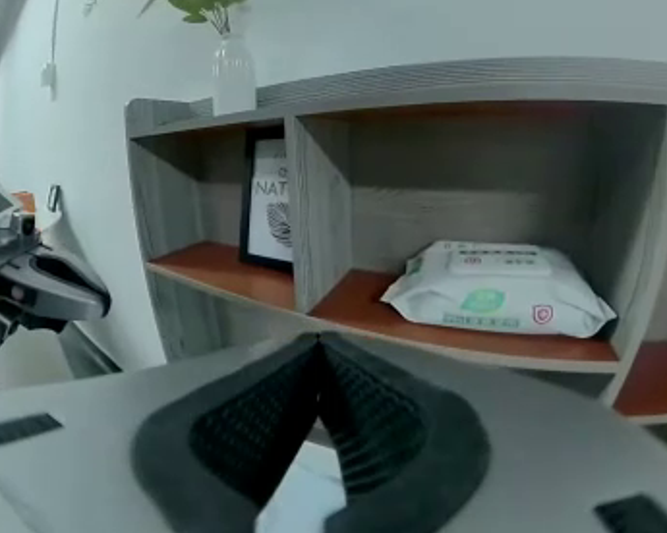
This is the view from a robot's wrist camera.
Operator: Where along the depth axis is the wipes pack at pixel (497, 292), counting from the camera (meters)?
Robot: 0.243 meters
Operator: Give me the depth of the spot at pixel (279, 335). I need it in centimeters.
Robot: 54.9 centimeters
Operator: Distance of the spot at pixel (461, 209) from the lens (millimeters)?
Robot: 327 millimeters
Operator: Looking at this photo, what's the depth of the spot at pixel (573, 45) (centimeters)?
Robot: 20.2 centimeters
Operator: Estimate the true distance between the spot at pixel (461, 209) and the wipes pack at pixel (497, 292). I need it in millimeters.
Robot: 123 millimeters
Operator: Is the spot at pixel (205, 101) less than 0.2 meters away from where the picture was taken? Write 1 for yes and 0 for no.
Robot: 0
